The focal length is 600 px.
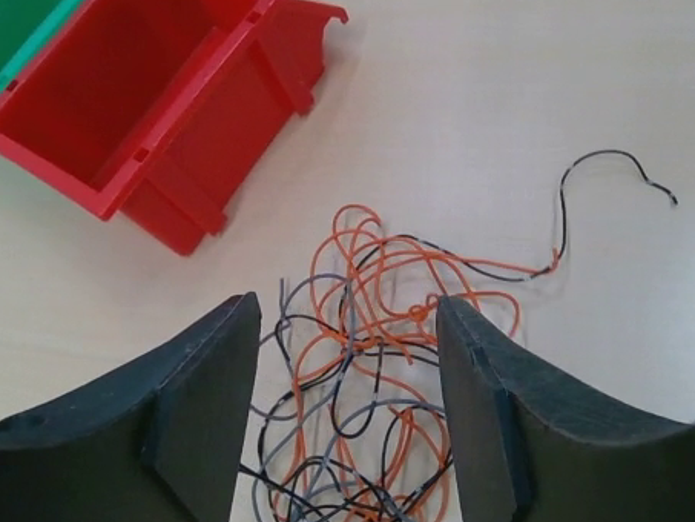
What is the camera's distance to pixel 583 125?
312 mm

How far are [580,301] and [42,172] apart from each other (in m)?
0.270

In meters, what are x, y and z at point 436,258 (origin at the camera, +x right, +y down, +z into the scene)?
(0.046, -0.001, 0.307)

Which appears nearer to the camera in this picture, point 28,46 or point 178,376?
point 178,376

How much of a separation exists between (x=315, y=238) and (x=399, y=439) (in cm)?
11.7

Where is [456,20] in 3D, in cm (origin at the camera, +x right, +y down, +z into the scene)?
(6.8, -14.9, 36.4)

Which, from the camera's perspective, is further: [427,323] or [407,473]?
[427,323]

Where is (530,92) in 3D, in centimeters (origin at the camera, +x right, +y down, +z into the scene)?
(10.2, -9.4, 32.9)

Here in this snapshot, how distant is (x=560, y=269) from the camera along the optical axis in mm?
287

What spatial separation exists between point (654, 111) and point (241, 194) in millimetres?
233

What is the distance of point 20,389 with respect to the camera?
13.82 inches

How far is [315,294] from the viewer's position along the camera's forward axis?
0.320 meters

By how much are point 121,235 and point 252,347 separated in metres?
0.263

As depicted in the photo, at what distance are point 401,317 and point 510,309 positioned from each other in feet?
0.174

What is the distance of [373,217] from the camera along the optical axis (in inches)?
12.87

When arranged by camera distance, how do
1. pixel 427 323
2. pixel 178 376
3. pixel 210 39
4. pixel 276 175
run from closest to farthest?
1. pixel 178 376
2. pixel 427 323
3. pixel 276 175
4. pixel 210 39

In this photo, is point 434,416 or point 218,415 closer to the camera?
point 218,415

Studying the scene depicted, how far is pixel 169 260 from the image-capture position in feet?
1.166

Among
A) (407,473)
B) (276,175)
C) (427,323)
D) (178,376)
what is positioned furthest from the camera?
(276,175)

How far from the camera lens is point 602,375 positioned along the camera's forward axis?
0.865 feet

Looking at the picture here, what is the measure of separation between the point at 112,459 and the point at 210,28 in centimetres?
39.8

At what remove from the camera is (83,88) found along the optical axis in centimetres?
36.3

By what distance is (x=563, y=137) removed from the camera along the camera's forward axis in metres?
0.312
